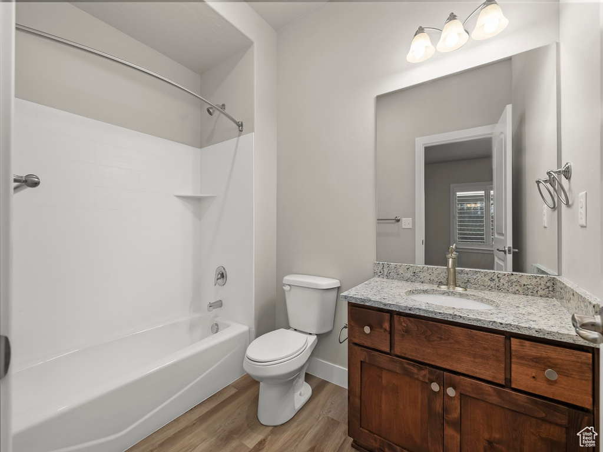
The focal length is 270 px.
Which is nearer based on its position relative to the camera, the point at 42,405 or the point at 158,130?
the point at 42,405

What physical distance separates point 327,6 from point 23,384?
3.04 metres

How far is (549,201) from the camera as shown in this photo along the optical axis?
4.13 ft

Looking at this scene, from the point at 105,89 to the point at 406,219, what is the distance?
7.49ft

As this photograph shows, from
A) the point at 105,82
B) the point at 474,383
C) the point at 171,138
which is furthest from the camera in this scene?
the point at 171,138

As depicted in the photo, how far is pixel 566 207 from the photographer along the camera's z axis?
1164mm

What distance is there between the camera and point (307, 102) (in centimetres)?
210

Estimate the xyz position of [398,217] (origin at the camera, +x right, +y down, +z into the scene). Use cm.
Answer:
(61, -5, 171)

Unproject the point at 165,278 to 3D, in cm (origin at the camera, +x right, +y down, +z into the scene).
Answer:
(-114, 44, 228)

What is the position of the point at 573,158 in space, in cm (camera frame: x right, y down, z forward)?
(110, -27, 110)

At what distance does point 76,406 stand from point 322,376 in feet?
4.72

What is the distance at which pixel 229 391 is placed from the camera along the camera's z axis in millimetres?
1873

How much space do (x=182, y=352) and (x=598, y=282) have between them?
1976mm

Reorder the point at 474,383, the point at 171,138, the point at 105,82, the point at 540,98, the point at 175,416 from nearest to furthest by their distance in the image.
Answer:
the point at 474,383 → the point at 540,98 → the point at 175,416 → the point at 105,82 → the point at 171,138

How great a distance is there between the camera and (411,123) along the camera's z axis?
168 cm

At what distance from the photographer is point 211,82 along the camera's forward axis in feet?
8.16

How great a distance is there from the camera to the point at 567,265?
118 centimetres

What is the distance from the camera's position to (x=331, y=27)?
6.50ft

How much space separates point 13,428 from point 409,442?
1594 mm

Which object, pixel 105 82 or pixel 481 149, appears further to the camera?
pixel 105 82

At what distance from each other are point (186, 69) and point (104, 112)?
91 centimetres

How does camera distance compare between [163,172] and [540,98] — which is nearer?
[540,98]

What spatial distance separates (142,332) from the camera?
2043mm
